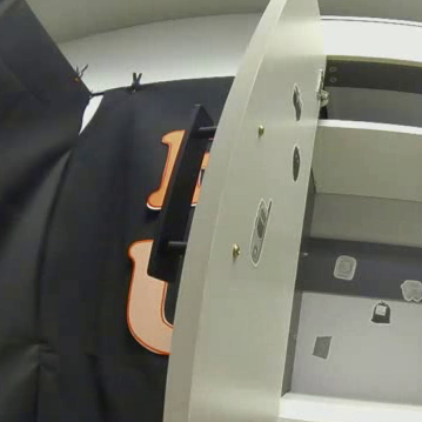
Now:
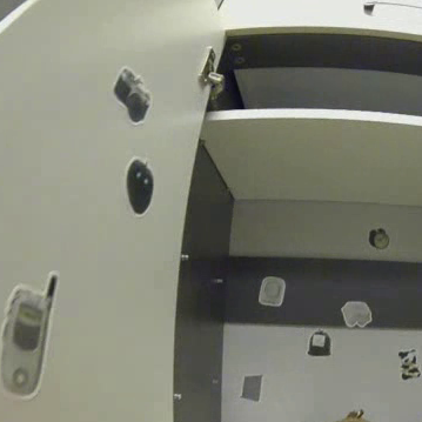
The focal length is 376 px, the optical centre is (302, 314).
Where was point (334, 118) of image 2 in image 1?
[410, 134]
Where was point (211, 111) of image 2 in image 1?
[320, 118]
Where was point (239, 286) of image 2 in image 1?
[317, 261]
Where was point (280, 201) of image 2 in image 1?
[356, 197]
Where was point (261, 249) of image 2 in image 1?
[336, 233]
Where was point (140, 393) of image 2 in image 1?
[283, 297]
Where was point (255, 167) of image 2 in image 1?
[340, 167]
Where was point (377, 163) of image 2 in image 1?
out of view
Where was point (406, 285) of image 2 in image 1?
out of view
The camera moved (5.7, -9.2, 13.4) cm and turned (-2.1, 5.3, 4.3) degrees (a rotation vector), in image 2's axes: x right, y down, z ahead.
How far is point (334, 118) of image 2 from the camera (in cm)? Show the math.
In image 1: (410, 134)
Lens distortion: too large to triangulate
Estimated depth ≈ 34.3 cm
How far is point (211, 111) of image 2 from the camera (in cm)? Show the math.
In image 1: (320, 118)
Lens distortion: too large to triangulate
Estimated depth ≈ 36.5 cm
